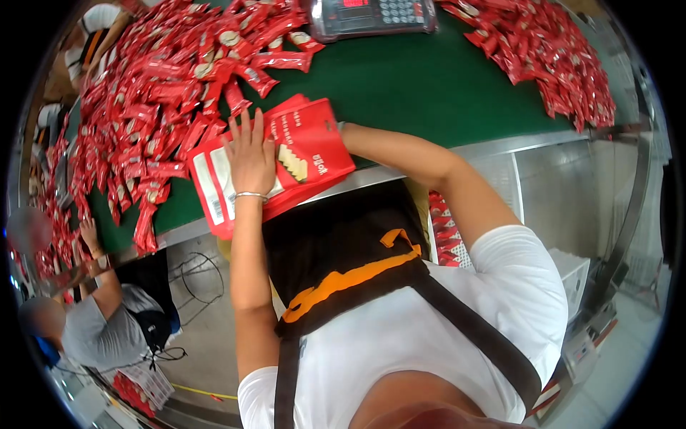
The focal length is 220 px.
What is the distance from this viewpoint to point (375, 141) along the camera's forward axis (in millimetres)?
344

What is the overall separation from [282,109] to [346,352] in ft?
1.38

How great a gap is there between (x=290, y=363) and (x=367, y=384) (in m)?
0.10

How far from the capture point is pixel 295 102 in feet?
1.31

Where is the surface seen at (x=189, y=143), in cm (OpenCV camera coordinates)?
(-36.0, -16.7, 40.5)

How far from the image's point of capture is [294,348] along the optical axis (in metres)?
0.23

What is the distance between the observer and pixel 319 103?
13.11 inches

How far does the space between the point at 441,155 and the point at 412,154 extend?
47 millimetres

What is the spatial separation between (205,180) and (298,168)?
0.22 meters

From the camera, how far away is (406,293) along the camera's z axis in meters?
0.22

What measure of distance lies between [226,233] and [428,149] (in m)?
0.42

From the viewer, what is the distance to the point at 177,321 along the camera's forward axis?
0.72 meters

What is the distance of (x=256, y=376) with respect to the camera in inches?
8.80

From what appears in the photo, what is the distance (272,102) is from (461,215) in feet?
1.40

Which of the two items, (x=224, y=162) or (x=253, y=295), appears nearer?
(x=253, y=295)

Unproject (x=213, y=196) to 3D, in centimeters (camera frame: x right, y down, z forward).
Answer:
(-27.7, -4.0, 41.5)

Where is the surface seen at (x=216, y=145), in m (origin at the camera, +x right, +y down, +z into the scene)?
(-0.263, -0.145, 0.391)

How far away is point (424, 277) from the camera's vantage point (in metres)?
0.23

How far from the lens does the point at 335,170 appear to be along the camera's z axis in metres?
0.39
